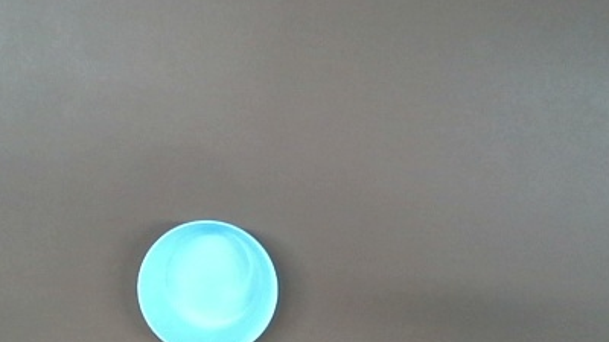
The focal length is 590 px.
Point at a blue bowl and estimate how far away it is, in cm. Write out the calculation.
Pixel: (206, 281)
Edges: (158, 239), (256, 337)
Apparent span = √((256 - 158)² + (337 - 239)²) = 139 px
Real span ≈ 12.3 cm
Distance = focal length · real span / apparent span = 590 · 12.3 / 139 = 52.2 cm
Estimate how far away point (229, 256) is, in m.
0.54
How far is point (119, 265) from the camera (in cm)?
55.0
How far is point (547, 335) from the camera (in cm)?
54.0
